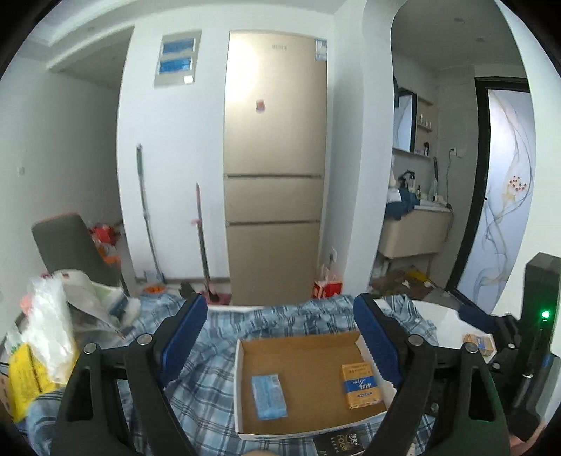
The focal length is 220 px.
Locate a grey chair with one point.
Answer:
(68,246)

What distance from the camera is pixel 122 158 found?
49.37 inches

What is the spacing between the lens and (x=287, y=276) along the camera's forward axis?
4.197 ft

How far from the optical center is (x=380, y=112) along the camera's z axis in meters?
1.06

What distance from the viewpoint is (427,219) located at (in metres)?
1.39

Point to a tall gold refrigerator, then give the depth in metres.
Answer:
[275,168], 1.036 metres

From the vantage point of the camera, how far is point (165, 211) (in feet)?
4.86

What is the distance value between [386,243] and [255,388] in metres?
1.46

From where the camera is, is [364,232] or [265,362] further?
[364,232]

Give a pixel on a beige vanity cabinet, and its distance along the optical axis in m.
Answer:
(416, 233), 1.419 m

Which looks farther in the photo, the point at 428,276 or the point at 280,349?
the point at 428,276

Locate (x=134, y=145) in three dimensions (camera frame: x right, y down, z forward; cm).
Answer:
(-110.3, -68.6, 124.4)

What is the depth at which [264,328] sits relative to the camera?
1.368ft

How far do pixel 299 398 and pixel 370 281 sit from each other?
5.987ft

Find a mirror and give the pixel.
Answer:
(403, 121)

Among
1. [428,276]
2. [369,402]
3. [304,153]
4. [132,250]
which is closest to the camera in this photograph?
[369,402]

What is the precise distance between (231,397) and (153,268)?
171.1 cm

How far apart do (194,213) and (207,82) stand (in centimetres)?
99.1

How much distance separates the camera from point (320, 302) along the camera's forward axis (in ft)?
1.67

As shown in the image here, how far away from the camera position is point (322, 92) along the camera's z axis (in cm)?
91.4

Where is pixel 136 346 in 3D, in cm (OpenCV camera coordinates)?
(-6.0, 4.6, 6.6)
